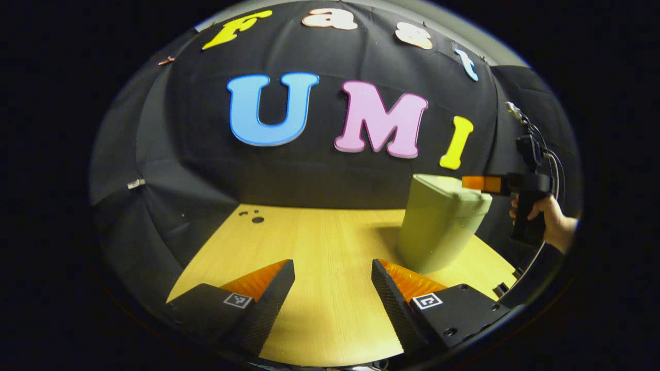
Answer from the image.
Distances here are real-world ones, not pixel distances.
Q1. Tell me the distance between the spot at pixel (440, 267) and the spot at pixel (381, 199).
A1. 17.4 in

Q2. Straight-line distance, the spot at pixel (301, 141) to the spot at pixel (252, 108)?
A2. 9.3 in

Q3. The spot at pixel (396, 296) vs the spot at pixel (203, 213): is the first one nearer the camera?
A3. Yes

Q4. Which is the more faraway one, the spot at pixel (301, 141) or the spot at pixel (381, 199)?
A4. The spot at pixel (381, 199)

